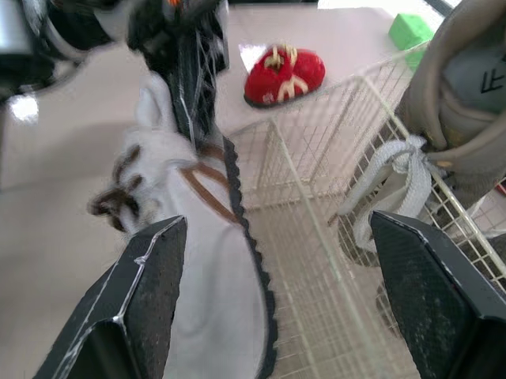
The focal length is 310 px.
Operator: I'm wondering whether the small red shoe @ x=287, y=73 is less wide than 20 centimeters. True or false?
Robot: true
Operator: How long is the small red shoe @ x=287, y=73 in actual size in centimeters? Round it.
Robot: 12
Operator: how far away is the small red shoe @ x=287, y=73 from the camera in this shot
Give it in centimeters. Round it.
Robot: 43
